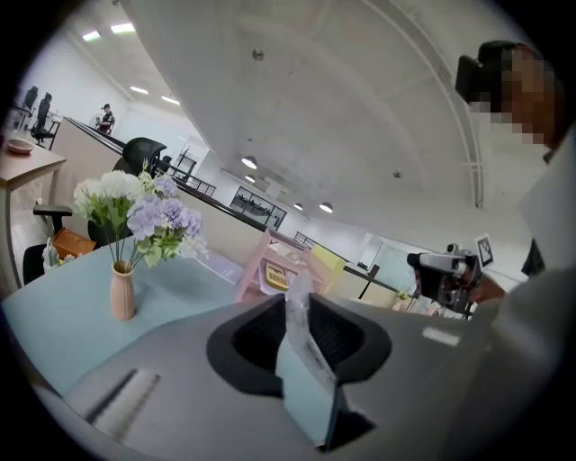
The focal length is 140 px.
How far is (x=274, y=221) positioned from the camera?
25.102 ft

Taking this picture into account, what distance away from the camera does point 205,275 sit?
0.501 m

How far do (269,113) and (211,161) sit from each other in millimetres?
3496

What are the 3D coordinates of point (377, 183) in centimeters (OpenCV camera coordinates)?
(265.5, -136.4, 358.4)

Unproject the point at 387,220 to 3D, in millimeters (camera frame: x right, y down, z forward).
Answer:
(3015, -248, 3664)

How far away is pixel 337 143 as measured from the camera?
3075 mm

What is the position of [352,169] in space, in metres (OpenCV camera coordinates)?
(1.882, -1.766, 3.695)

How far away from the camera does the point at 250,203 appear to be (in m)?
7.453

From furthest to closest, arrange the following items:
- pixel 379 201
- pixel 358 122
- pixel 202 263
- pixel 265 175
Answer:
pixel 265 175 > pixel 379 201 > pixel 358 122 > pixel 202 263

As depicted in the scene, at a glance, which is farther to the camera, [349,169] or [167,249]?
[349,169]

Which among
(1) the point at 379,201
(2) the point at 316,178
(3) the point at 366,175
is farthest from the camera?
(2) the point at 316,178

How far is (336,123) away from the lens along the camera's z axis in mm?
2535

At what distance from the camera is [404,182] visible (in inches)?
114.48

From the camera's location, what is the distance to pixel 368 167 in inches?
128.36

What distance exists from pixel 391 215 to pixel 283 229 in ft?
18.010

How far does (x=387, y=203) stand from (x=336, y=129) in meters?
2.869

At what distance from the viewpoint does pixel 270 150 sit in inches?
187.97

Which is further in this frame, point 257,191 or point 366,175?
point 257,191

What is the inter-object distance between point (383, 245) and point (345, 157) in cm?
395.8

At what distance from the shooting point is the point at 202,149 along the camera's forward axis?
173.35 inches

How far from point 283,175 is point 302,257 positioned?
20.454 feet

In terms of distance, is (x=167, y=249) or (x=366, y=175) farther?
(x=366, y=175)

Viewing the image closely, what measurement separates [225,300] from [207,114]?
3.996m
